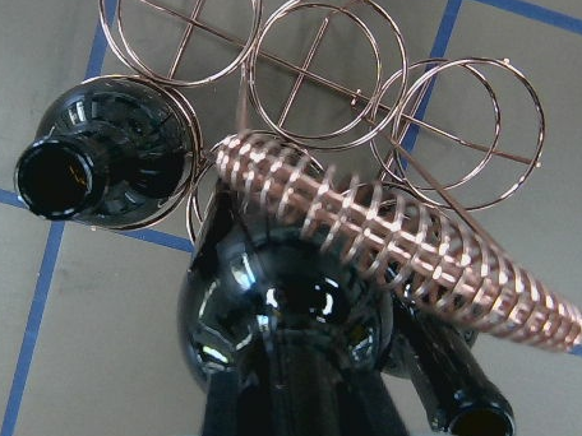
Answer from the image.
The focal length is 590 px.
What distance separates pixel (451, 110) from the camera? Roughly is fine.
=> ~44cm
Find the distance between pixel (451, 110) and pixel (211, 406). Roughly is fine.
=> ~36cm
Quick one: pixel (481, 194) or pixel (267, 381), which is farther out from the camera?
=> Pixel (481, 194)
